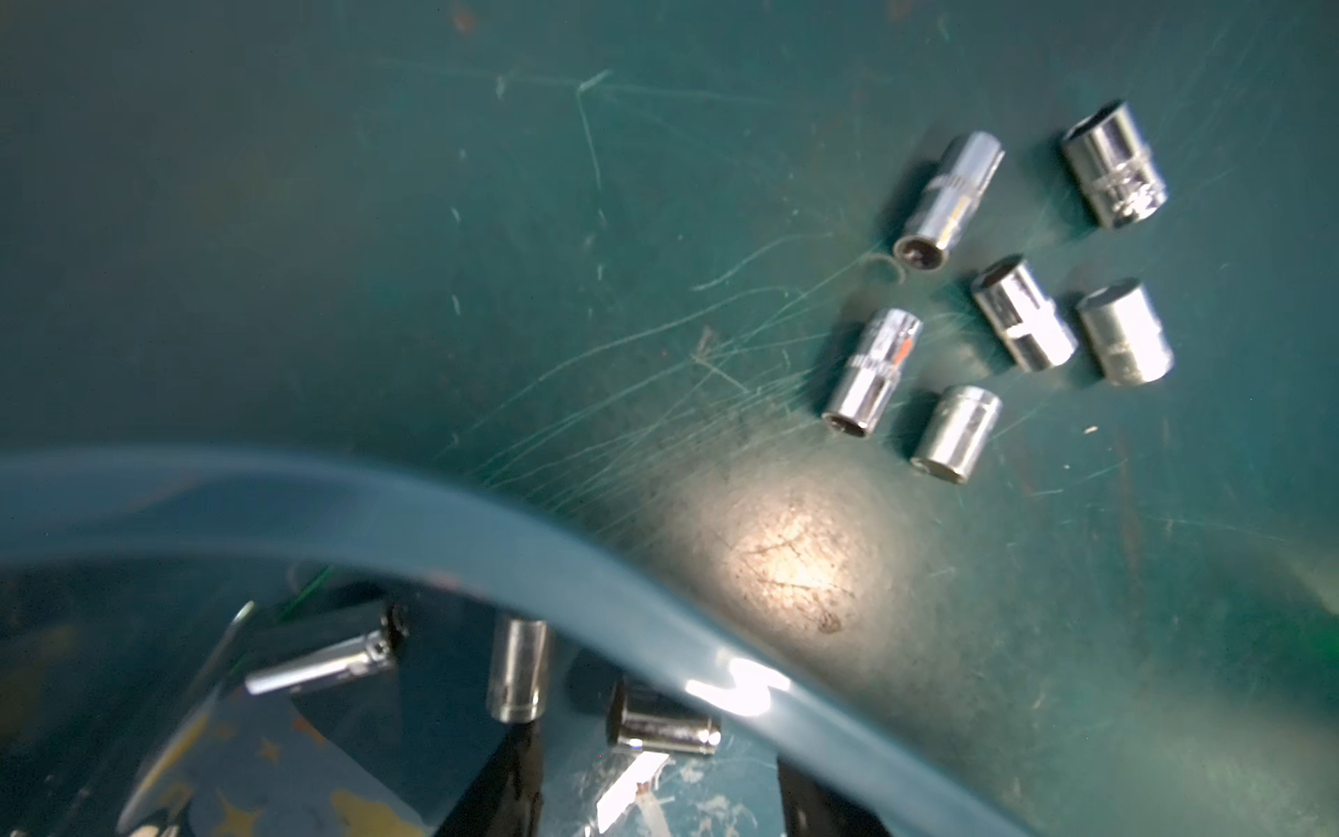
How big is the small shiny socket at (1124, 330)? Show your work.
Real size ≈ 2.5 cm
Opposite edges: (1106, 287), (1146, 382)
Size in pixels = √((1146 − 1106)² + (382 − 287)²) = 103 px
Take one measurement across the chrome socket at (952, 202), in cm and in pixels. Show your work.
Real size ≈ 1.2 cm
Opposite edges: (925, 187), (973, 214)
Size in pixels = √((973 − 925)² + (214 − 187)²) = 55 px
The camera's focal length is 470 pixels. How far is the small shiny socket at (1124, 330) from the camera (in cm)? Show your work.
Depth = focal length × real size / size in pixels = 470 × 2.5 / 103 = 11.4 cm
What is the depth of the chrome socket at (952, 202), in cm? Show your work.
Depth = focal length × real size / size in pixels = 470 × 1.2 / 55 = 10.3 cm
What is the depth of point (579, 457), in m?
0.094
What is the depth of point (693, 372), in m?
0.098
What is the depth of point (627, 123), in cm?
9.0
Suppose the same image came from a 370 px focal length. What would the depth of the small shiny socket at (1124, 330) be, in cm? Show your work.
Depth = focal length × real size / size in pixels = 370 × 2.5 / 103 = 9.0 cm
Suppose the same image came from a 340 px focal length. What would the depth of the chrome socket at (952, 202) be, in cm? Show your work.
Depth = focal length × real size / size in pixels = 340 × 1.2 / 55 = 7.4 cm
